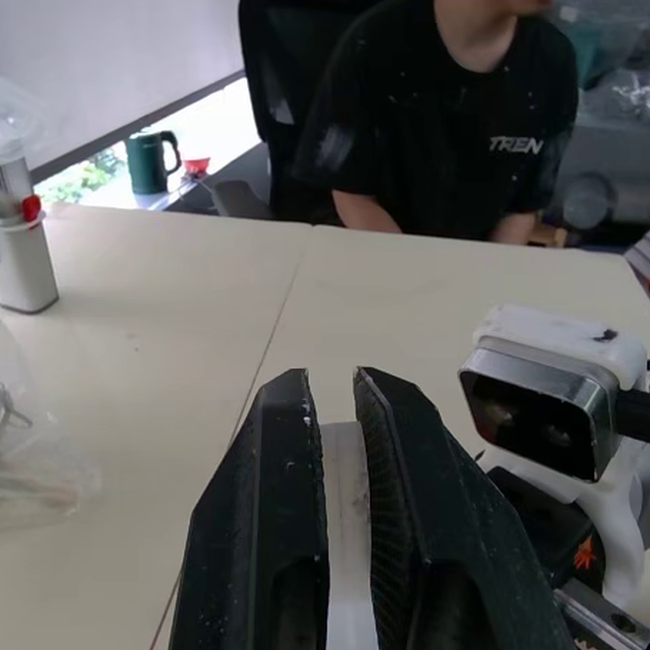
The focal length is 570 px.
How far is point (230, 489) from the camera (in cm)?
7.1
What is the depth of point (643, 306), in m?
0.630
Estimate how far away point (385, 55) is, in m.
0.846
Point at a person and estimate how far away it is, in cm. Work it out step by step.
Position in the image: (447, 116)
Opposite edges: (312, 101), (572, 126)
Apparent size = sqrt((572 - 312)^2 + (126 - 101)^2) = 261 px
Real size ≈ 41.4 cm
Depth = focal length * real size / apparent size = 570 * 41.4 / 261 = 90.4 cm
